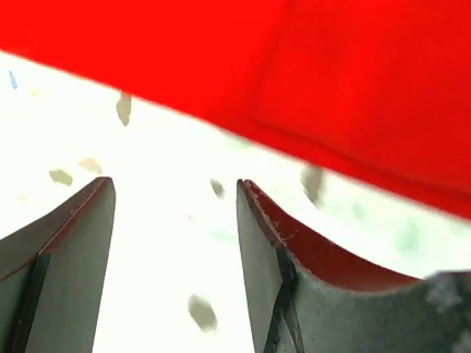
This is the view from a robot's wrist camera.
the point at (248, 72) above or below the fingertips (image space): Above.
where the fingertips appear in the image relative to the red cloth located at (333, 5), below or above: Below.
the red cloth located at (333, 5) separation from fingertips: 10.4 centimetres.
